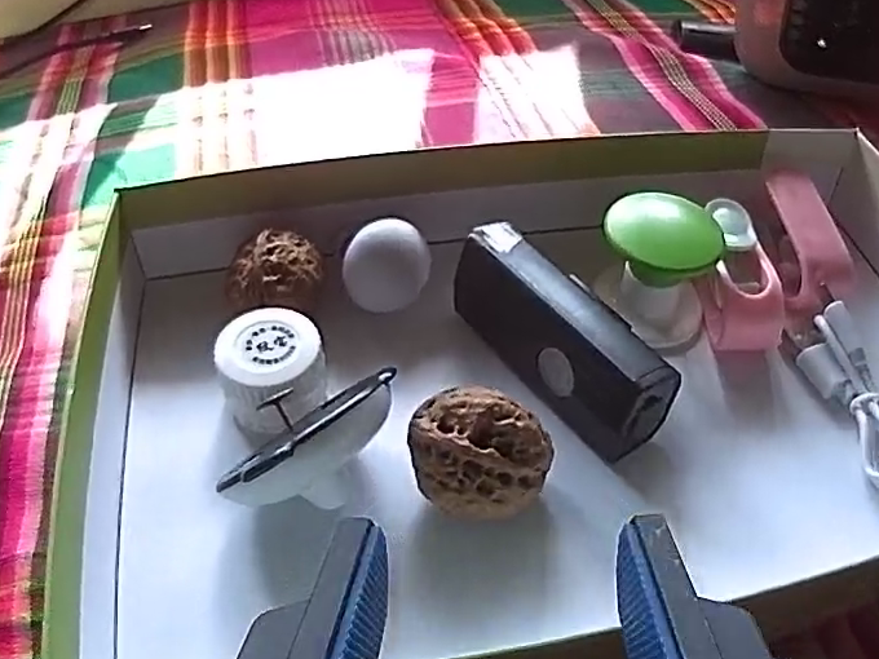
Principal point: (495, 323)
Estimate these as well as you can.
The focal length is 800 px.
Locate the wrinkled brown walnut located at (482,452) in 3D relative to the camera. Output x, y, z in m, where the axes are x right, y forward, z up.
(-0.004, 0.165, -0.024)
